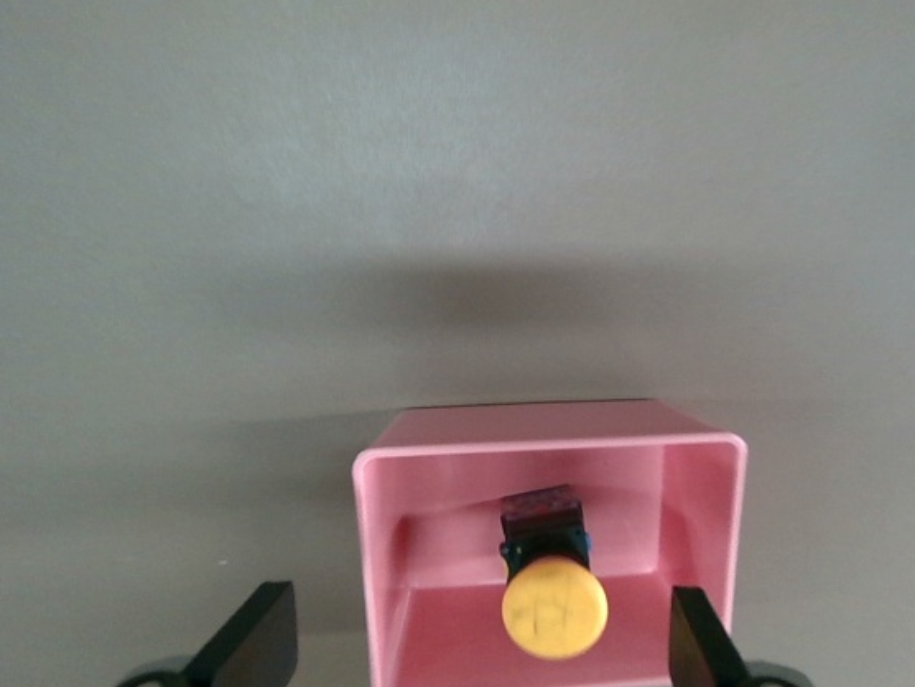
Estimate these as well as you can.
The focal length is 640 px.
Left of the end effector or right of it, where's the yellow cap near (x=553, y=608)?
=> right
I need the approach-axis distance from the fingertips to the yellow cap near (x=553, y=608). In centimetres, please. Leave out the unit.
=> 6.2
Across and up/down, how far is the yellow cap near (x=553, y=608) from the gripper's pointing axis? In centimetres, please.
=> right 2.0, down 3.4
